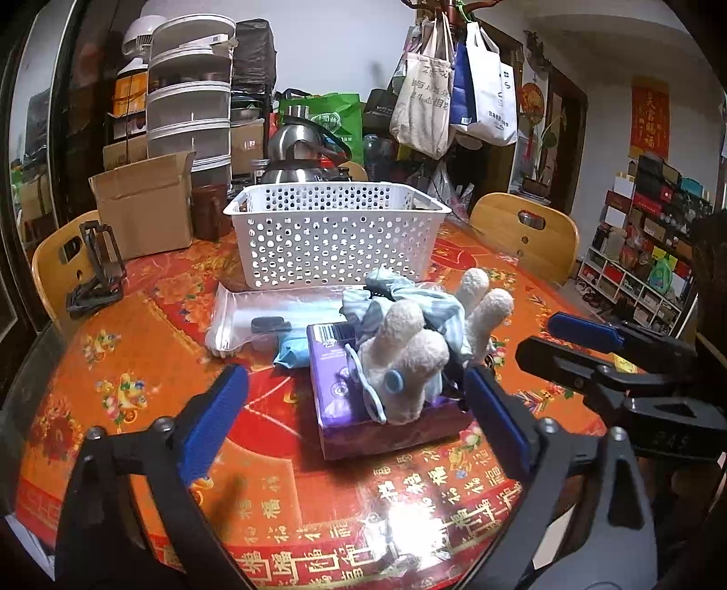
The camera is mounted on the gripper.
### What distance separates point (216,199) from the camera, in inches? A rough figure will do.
The depth is 20 in.

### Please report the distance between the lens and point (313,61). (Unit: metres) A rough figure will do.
Looks like 1.14 m.

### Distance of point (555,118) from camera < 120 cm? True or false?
false

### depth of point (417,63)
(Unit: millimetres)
Its depth is about 754 mm.

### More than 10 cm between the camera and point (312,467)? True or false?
true

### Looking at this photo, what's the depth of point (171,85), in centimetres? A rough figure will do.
Point (171,85) sits about 46 cm away.

